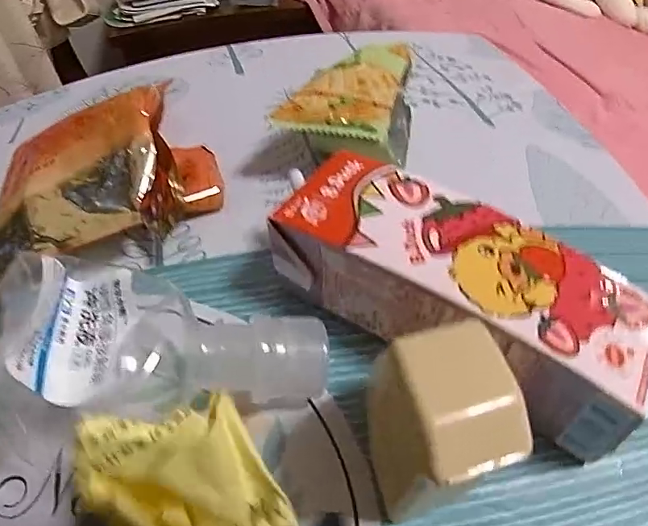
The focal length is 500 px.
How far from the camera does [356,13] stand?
2.889ft

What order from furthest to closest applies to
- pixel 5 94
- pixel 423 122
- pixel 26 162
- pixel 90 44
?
pixel 90 44, pixel 5 94, pixel 423 122, pixel 26 162

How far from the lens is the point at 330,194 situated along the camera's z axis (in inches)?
6.80

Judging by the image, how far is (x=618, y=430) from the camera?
12.6 cm

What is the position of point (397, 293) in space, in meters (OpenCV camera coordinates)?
(0.023, 0.009, 0.153)

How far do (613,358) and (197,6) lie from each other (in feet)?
3.574

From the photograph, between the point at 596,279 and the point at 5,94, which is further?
the point at 5,94

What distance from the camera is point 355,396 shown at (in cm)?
16.1

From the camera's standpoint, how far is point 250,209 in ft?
0.741

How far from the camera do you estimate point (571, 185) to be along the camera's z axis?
0.250 metres

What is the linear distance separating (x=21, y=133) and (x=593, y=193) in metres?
0.370

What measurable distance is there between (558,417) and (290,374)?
0.286 ft

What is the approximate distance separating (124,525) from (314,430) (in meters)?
0.076

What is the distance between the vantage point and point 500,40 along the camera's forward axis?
0.739 metres

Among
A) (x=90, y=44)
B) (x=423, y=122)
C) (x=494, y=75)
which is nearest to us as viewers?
(x=423, y=122)

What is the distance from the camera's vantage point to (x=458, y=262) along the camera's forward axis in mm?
151

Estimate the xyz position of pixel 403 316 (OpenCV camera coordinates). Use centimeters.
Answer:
(2.6, 1.6, 15.9)

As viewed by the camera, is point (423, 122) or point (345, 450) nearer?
point (345, 450)

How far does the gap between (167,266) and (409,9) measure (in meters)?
0.804

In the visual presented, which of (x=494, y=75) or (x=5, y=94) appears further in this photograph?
(x=5, y=94)

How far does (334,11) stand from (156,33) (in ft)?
1.216

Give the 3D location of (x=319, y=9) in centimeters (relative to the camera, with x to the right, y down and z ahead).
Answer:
(2.1, -55.2, 97.2)

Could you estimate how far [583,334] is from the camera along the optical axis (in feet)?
0.437
